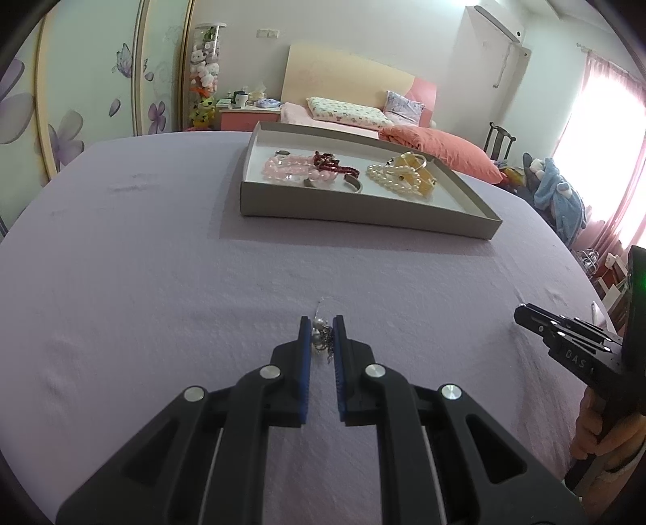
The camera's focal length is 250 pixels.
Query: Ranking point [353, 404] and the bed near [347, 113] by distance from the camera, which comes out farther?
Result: I think the bed near [347, 113].
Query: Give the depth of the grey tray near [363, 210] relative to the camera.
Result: It's roughly 8.9 inches from the lens.
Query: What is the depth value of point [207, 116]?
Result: Approximately 61.3 inches.
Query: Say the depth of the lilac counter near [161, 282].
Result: Estimated at 5.8 inches.
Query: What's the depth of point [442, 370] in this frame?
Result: It's about 5.7 inches away.
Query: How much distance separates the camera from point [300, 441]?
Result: Its depth is about 4.0 inches.
